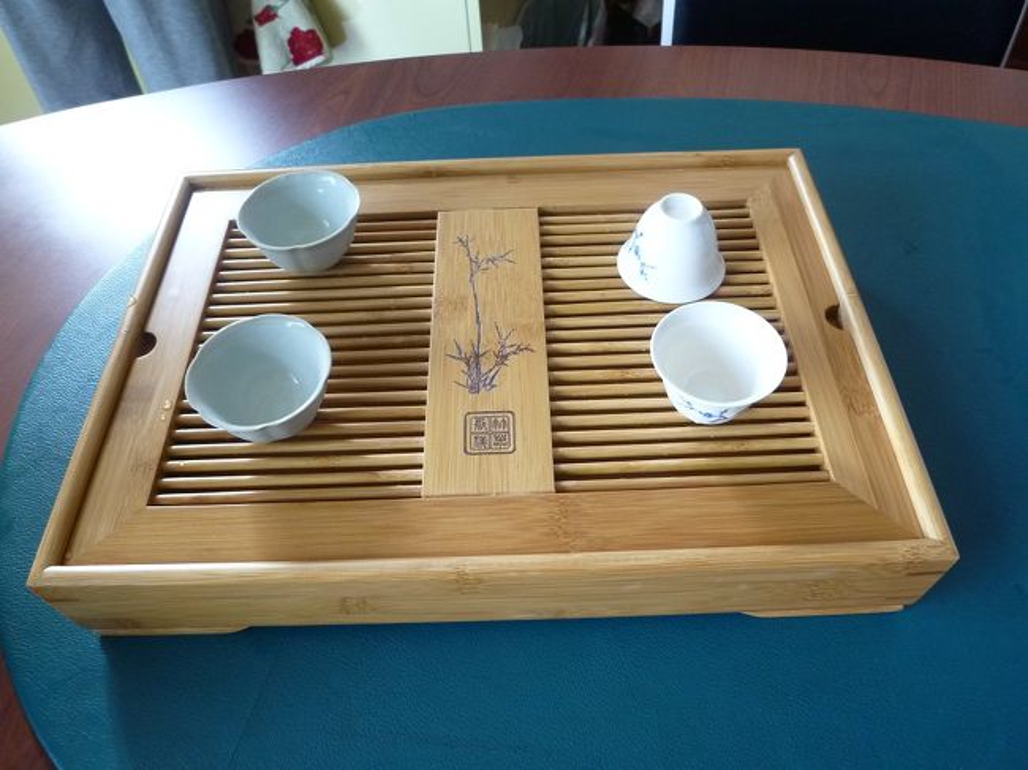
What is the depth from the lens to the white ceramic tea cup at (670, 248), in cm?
40.4
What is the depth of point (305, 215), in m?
0.41
